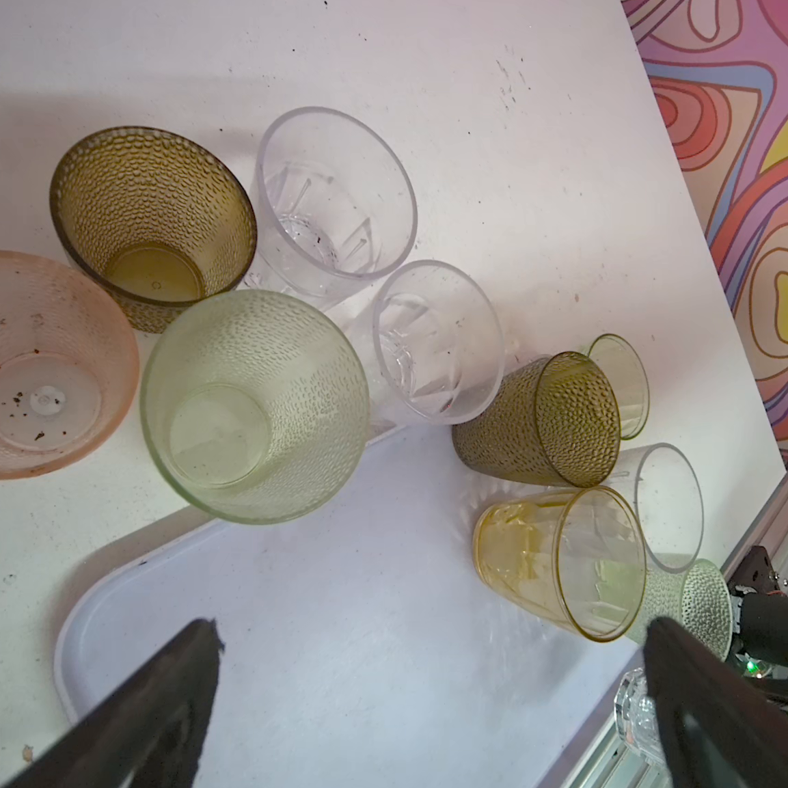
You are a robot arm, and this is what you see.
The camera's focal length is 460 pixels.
To move the amber tumbler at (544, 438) off the picture by the shortest route, should it be slid right or left? Answer: Right
To set a sponge in the same half of the image as the amber tumbler, should the robot put it in the left or right half? Answer: Right
